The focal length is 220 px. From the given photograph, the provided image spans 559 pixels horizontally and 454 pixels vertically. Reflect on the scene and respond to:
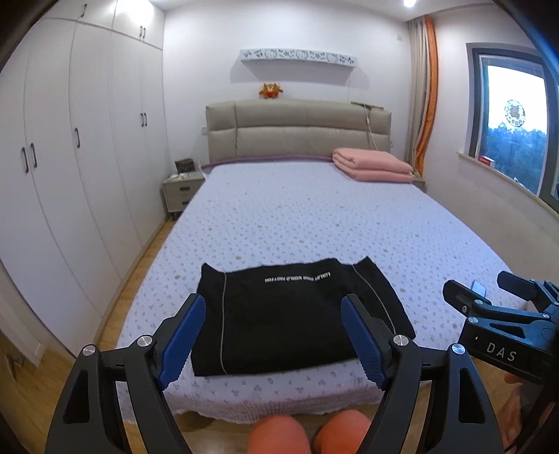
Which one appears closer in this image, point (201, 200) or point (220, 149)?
point (201, 200)

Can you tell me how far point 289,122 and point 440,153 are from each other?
1.552 metres

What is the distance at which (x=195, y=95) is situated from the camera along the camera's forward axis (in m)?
1.690

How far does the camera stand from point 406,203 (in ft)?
3.697

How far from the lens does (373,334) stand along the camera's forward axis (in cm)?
8.8

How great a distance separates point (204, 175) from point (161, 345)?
191.4 cm

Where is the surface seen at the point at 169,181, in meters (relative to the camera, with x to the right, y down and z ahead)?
(-0.996, -0.540, 1.817)

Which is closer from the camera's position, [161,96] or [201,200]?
[201,200]

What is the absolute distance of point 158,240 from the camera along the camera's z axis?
1738mm

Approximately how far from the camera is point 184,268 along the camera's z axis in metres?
0.667

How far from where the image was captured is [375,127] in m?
1.718

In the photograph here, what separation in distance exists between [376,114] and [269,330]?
6.861ft

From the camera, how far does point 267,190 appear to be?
1.250 metres

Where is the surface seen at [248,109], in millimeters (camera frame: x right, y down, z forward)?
(-237, -1140, 1653)

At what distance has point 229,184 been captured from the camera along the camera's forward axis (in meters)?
1.360

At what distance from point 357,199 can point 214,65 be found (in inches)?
72.62

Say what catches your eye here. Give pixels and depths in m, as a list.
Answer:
- nightstand [182, 192]: 1.866 m
- black garment [290, 311]: 0.430 m
- bed [314, 224]: 0.914 m

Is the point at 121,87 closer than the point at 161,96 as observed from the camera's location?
Yes
